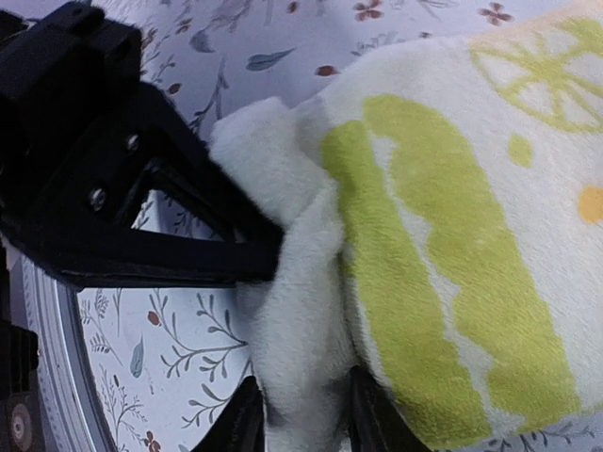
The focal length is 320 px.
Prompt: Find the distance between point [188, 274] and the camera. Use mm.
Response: 91

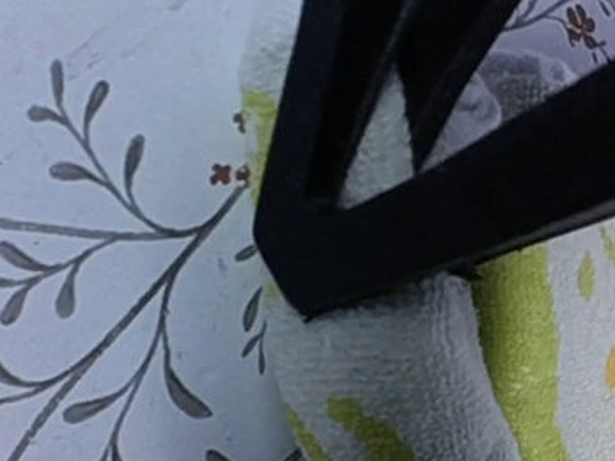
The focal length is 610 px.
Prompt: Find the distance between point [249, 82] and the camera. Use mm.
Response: 103

